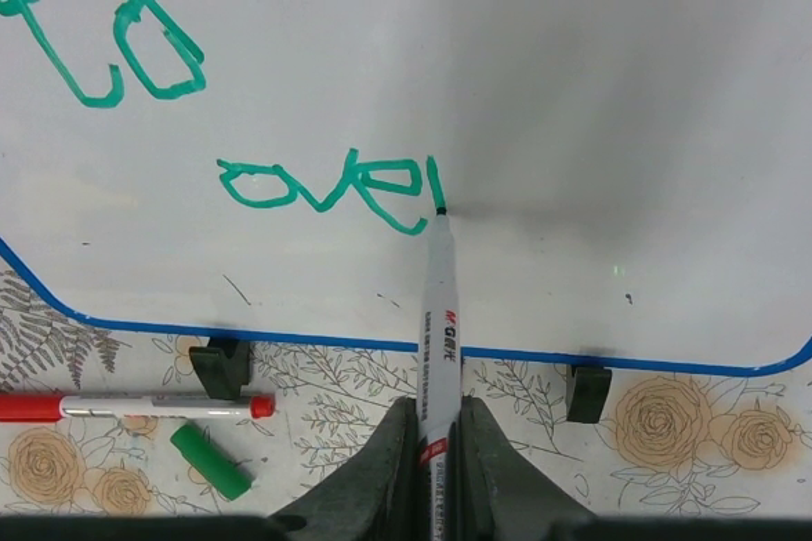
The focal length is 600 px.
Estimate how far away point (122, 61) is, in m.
0.15
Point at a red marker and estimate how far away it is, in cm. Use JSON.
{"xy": [11, 407], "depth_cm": 27.6}
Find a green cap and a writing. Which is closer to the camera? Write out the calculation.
Green cap: pixel (206, 458), depth ≈ 27.2 cm
Writing: pixel (356, 178), depth ≈ 17.1 cm
Depths: 17.1 < 27.2
Closer: writing
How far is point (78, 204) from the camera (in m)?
0.19
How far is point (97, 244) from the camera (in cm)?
20.7
